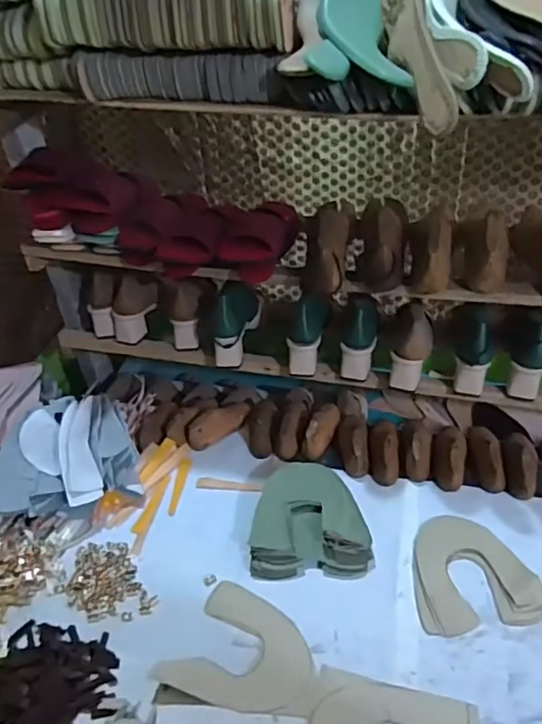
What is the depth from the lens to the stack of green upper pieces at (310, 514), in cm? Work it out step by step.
Edges: (248, 539), (372, 539)
Actual size across the view ≈ 18.9 cm
Size in the image = 372 − 248 = 124 px
Focal length ≈ 560 px
Depth = focal length × actual size / size in the image = 560 × 18.9 / 124 = 85.4 cm
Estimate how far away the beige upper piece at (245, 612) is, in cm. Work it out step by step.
Edges: (204, 610), (309, 692)
Actual size across the view ≈ 17.1 cm
Size in the image = √((309 − 204)² + (692 − 610)²) = 133 px
Depth = focal length × actual size / size in the image = 560 × 17.1 / 133 = 72.0 cm
